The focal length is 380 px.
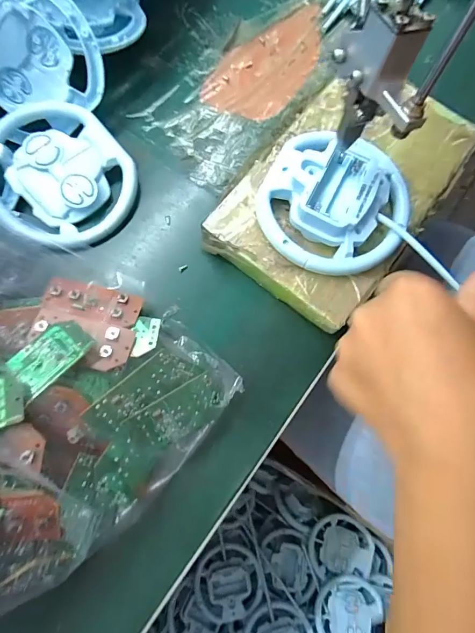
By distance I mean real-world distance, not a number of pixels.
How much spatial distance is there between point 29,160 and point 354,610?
0.696 metres

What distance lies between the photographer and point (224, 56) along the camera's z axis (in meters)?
0.336

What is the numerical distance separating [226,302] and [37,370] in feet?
0.413

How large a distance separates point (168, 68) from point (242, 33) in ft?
0.253

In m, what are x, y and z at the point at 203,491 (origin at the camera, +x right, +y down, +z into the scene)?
(-0.021, 0.111, 0.240)

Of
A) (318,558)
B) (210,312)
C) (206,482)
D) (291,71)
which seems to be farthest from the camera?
(318,558)

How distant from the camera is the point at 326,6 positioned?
0.353 m

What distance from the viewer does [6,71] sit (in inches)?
10.82

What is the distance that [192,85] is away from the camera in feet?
1.070

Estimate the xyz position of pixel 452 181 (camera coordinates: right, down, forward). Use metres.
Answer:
(0.161, -0.101, 0.285)

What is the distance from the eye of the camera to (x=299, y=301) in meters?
0.258

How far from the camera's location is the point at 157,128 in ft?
1.022

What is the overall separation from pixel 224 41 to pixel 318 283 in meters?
0.247

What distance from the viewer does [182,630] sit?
22.48 inches

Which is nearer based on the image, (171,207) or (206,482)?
(206,482)

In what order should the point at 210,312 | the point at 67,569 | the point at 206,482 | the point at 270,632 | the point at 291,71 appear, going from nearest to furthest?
the point at 67,569
the point at 206,482
the point at 210,312
the point at 291,71
the point at 270,632

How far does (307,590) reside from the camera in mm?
588

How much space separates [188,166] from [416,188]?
17.4 centimetres

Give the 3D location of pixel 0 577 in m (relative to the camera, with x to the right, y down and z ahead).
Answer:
(-0.116, 0.127, 0.186)

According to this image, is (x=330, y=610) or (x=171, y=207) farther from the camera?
(x=330, y=610)

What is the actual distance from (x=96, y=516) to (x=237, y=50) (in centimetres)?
38.0

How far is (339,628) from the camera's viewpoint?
0.558 metres

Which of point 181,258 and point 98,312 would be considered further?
point 181,258
